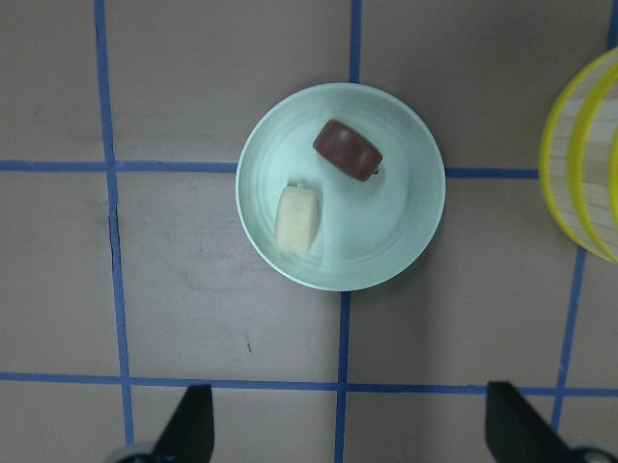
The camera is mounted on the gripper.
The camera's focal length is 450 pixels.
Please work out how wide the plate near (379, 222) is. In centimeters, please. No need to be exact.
18 cm, roughly.
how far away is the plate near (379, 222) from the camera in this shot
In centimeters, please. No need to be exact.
It's about 41 cm away.
